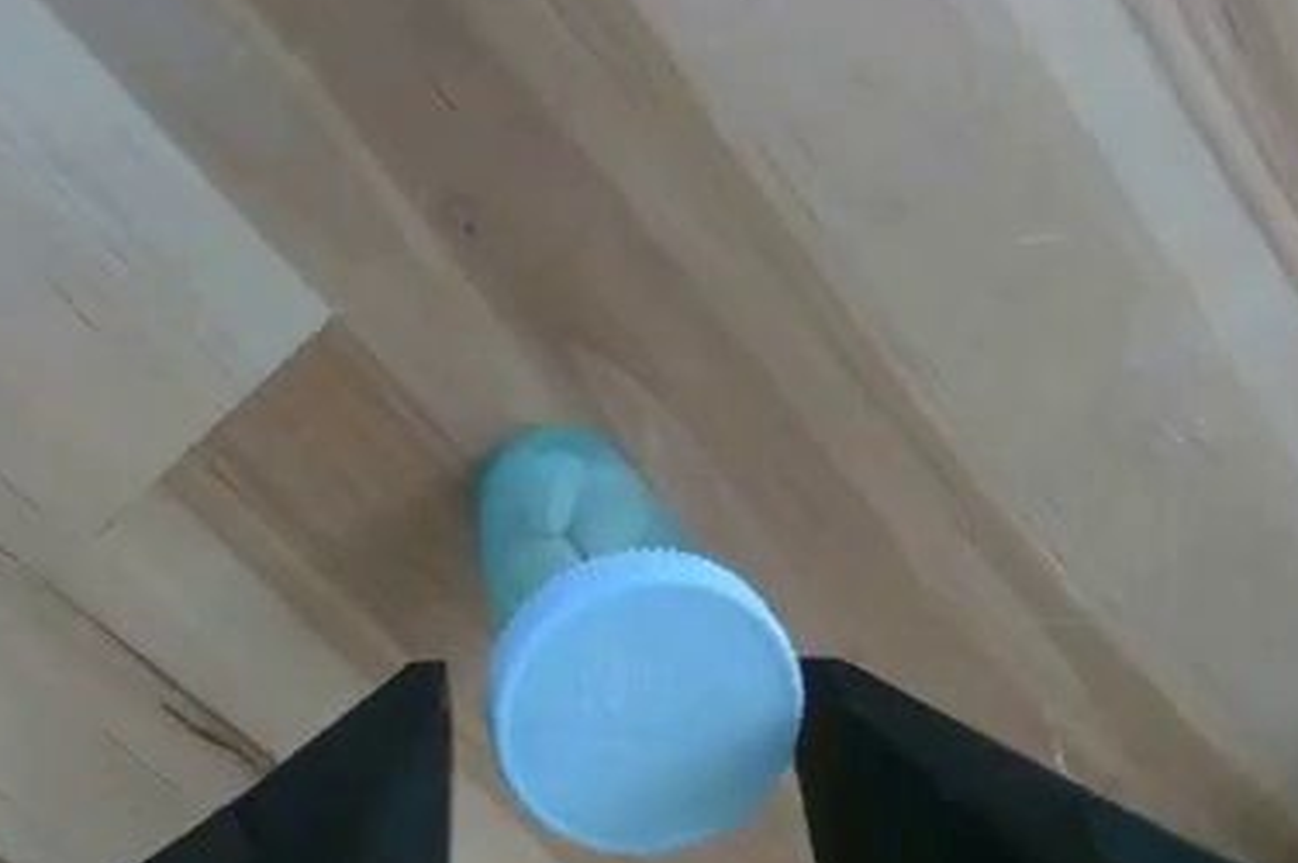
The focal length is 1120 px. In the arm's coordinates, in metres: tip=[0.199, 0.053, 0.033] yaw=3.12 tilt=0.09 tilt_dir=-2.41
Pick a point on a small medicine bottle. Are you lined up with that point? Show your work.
Small medicine bottle: at (598, 667)
Going straight down, the gripper lands at: (643, 702)
Offset right in the picture ≈ -0.006 m
Offset up in the picture ≈ 0.012 m
Picture right, in the arm's axes = (cos(yaw), sin(yaw)) = (cos(3.12), sin(3.12)) = (-1.000, 0.022)
Picture up, in the arm's axes = (-sin(yaw), cos(yaw)) = (-0.022, -1.000)
Move = offset right × picture right + offset up × picture up = -0.006 × (-1.000, 0.022) + 0.012 × (-0.022, -1.000) = (0.006, -0.012) m
New position = tip + move = (0.199, 0.053) + (0.006, -0.012) = (0.205, 0.041) m
Length of the move = √(0.006² + (-0.012)²) = 0.013 m
Lined up (within 0.02 m)? 0.013 < 0.02, so yes
